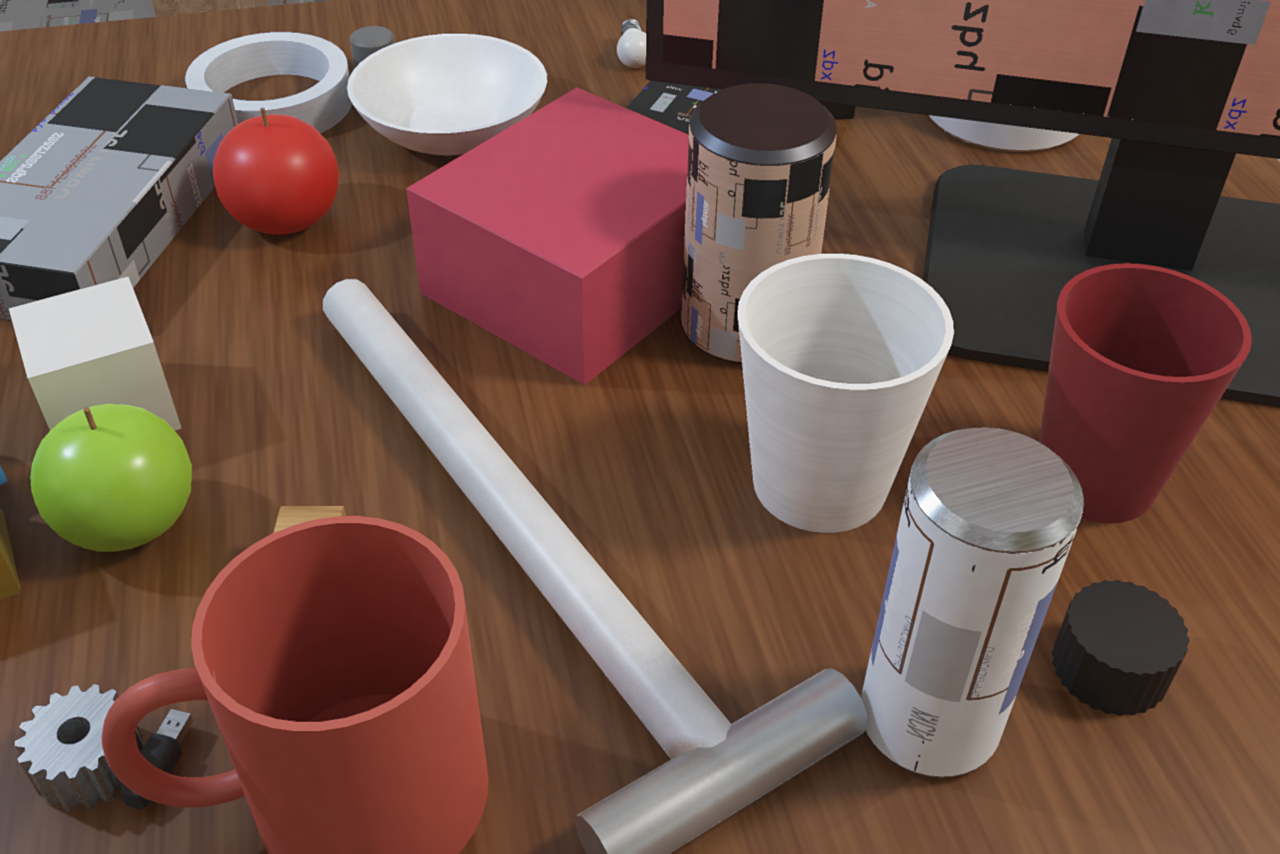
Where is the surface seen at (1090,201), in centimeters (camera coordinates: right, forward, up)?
(25.4, 73.2, 12.7)

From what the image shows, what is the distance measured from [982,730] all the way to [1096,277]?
0.677 feet

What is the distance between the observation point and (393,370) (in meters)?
0.60

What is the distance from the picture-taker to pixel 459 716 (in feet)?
1.36

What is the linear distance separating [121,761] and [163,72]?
57.0 centimetres

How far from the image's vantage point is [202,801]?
439 mm

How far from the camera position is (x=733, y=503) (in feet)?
1.89

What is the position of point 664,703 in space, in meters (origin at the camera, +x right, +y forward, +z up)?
(0.009, 0.472, -0.100)

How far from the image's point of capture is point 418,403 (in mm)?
587

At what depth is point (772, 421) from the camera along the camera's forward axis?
1.717 ft

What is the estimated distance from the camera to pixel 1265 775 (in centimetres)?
48.0

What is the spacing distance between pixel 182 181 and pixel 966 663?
19.99 inches

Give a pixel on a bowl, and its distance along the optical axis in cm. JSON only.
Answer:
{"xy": [446, 91], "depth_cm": 81.9}

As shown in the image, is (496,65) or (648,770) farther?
(496,65)

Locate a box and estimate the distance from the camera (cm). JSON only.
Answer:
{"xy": [560, 232], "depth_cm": 61.0}

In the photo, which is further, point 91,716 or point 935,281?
point 935,281

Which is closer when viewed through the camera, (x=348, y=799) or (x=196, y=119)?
(x=348, y=799)

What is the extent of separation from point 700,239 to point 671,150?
0.266 ft

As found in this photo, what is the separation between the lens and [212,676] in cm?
40.1
